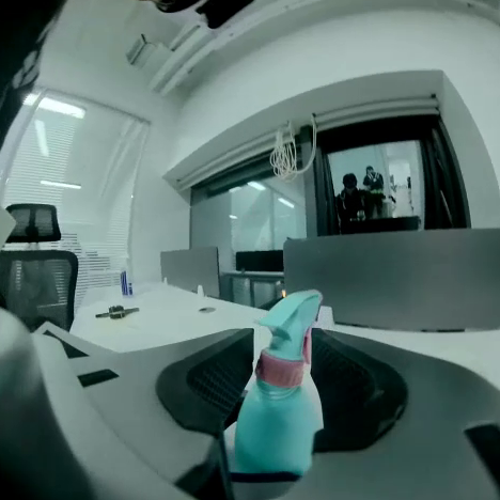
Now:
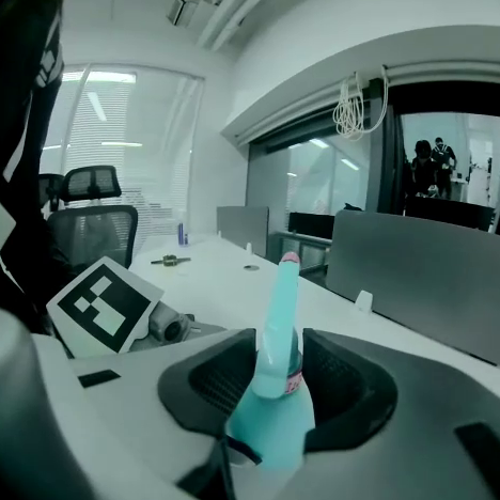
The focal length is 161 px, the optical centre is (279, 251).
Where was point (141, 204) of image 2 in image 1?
[78, 252]
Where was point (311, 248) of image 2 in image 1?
[262, 284]
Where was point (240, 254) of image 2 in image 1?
[192, 298]
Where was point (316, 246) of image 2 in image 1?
[267, 280]
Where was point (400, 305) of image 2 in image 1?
[358, 310]
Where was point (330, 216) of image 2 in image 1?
[277, 250]
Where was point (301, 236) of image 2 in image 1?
[251, 273]
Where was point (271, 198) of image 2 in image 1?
[216, 240]
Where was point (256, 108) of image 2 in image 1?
[199, 153]
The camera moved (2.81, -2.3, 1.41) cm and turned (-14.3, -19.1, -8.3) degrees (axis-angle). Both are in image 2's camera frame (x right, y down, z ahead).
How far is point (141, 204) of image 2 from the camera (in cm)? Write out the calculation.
Match in image 1: (78, 252)
Lens distortion: too large to triangulate
Depth ≈ 113.1 cm
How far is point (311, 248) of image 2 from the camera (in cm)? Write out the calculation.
Match in image 1: (262, 284)
Lens distortion: small
With the camera's turn undone = (262, 284) rotated by (14.3, 19.1, 8.3) degrees = (315, 245)
Parallax in x = 315 - 311 = 4 px, too small to triangulate
Depth ≈ 163.0 cm
